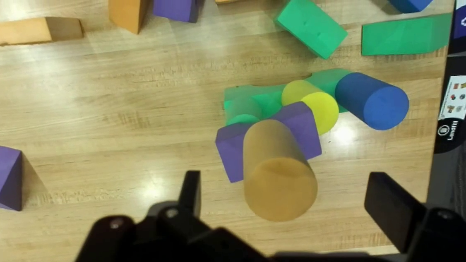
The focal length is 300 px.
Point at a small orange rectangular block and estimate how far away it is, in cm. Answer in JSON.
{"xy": [38, 30], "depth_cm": 30.3}
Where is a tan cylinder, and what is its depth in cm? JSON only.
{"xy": [279, 175], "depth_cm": 15.0}
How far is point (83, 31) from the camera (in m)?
0.37
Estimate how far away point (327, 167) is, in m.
0.44
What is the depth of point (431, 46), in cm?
33.1
